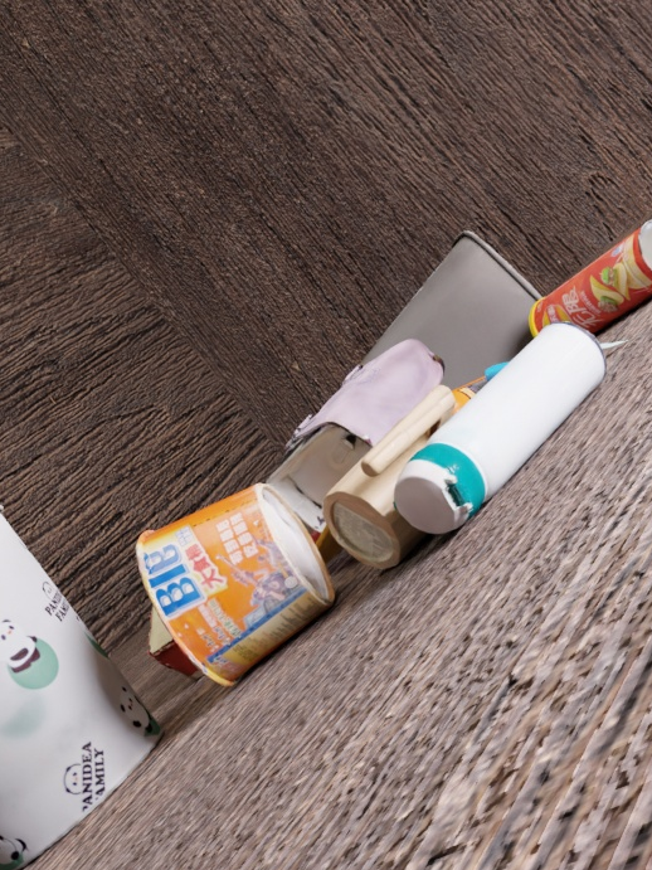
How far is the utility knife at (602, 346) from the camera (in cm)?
114.4
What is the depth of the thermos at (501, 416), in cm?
89.6
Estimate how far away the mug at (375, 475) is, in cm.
92.0
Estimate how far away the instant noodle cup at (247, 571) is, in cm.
97.1
